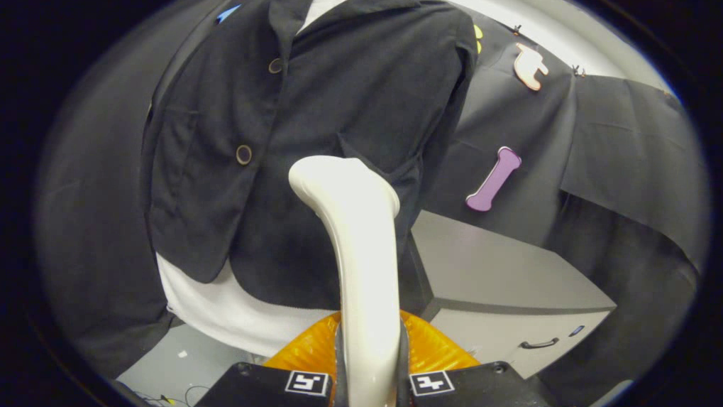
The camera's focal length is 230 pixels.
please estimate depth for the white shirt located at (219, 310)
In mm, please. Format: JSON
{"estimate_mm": 259}
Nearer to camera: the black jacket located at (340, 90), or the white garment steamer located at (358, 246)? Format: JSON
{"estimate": "white garment steamer"}
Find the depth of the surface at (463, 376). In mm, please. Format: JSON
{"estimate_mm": 52}
